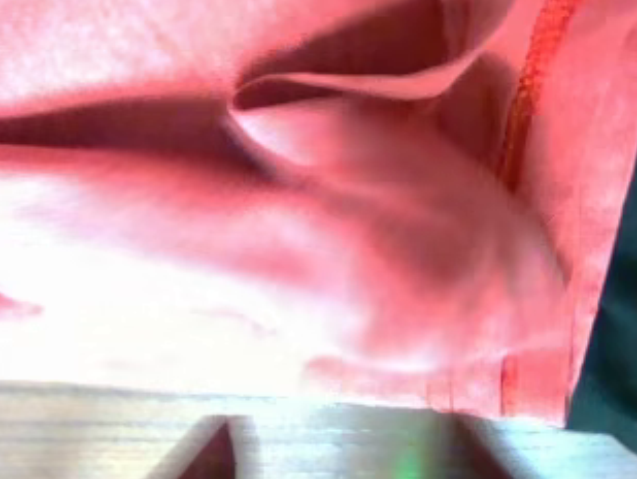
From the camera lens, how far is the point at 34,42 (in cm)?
14.6

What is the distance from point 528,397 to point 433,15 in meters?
0.10

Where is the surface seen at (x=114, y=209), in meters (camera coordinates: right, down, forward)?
(-0.048, -0.007, 0.157)

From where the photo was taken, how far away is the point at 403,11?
5.05 inches

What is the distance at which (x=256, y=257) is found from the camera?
6.04 inches

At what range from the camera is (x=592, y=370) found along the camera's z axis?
6.78 inches

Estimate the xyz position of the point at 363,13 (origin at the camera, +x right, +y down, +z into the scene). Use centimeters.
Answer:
(0.9, -4.4, 13.0)

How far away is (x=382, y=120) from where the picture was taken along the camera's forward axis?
0.14m

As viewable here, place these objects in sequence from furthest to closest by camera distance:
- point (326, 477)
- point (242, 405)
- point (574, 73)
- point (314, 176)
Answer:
point (326, 477)
point (242, 405)
point (314, 176)
point (574, 73)

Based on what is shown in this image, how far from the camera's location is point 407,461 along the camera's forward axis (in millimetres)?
246

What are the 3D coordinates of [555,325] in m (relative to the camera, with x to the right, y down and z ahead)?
(0.057, 0.021, 0.160)

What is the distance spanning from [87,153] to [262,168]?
0.141 feet

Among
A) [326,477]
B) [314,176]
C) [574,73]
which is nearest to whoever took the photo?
[574,73]

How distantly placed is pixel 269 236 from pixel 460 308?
0.150 ft

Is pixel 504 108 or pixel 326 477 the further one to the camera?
pixel 326 477

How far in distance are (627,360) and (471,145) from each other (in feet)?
0.25

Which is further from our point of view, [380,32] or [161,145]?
[161,145]

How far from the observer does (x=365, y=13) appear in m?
0.13

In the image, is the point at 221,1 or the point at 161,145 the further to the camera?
the point at 161,145

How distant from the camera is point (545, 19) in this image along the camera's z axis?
0.12 m

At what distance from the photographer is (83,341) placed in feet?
0.69

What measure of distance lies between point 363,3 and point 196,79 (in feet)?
0.13

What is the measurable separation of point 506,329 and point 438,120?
52mm
